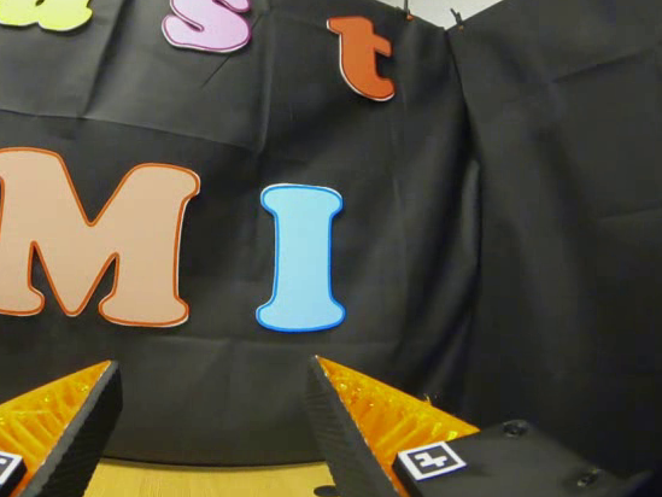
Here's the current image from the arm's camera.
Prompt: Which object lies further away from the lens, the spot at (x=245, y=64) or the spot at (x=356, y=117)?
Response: The spot at (x=356, y=117).

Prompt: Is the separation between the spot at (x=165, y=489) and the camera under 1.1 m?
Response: Yes.

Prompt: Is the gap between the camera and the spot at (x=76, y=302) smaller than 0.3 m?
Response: No.

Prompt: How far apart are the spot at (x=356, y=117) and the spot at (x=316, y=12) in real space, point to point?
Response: 0.323 m.

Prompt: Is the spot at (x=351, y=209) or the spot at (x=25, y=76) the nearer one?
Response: The spot at (x=25, y=76).

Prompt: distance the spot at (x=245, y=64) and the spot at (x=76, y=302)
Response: 0.566 m.

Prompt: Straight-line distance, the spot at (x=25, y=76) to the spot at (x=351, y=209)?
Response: 0.654 m.

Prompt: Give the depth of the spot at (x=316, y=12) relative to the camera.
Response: 0.764 m.

